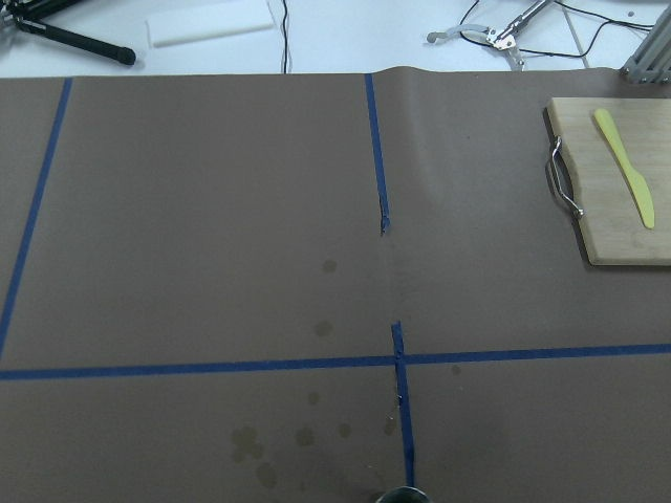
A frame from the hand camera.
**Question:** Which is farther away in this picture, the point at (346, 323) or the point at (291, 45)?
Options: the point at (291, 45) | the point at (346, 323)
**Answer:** the point at (291, 45)

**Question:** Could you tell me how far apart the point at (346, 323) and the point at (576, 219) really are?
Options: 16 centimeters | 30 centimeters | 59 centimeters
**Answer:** 30 centimeters

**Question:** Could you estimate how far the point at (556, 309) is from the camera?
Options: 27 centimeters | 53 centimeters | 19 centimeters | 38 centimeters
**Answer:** 53 centimeters

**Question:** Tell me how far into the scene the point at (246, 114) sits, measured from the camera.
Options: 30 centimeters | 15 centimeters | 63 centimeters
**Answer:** 63 centimeters

